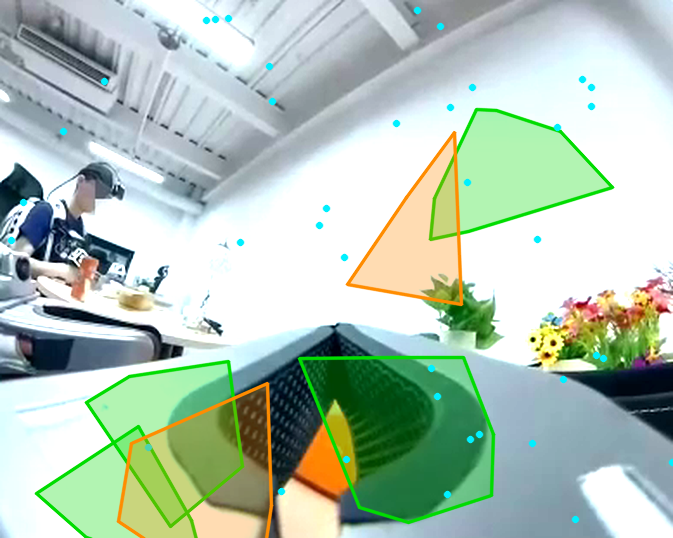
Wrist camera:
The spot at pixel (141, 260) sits 12.6 ft from the camera.
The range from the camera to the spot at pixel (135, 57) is 5.9 ft.
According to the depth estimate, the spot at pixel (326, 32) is 4.9 ft from the camera.
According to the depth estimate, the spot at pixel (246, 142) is 10.3 ft from the camera.
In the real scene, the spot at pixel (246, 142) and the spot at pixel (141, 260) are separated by 8.9 ft, point to point.
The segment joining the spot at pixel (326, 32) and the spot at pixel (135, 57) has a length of 7.2 ft.
